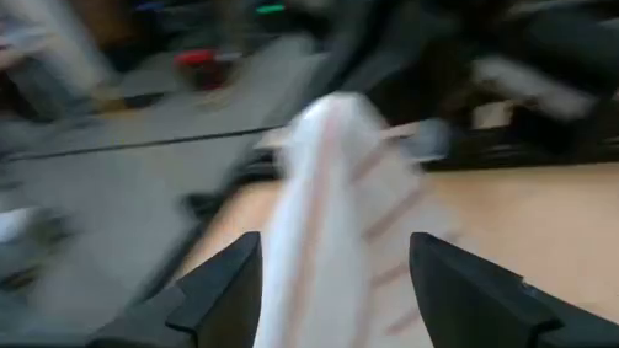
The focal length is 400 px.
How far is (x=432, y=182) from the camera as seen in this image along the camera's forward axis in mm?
531

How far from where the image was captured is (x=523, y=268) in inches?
15.08

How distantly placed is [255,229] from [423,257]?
0.489 meters

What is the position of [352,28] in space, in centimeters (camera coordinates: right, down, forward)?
(2.0, -6.6, 18.3)

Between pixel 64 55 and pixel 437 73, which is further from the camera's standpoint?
pixel 64 55

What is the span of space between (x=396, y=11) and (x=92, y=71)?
503.1 cm

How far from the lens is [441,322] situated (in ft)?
0.304

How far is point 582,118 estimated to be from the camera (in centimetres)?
16.1

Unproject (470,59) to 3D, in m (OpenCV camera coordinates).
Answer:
(0.072, -0.051, 0.181)

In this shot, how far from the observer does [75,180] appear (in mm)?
3597

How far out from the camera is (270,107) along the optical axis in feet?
11.322

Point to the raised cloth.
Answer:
[331, 208]

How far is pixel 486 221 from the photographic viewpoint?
0.445 metres

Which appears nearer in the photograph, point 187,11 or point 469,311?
point 469,311

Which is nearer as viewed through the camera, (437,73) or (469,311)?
(469,311)

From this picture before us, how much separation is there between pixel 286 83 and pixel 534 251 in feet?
11.609

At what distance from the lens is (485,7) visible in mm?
176

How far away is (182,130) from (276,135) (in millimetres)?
3118
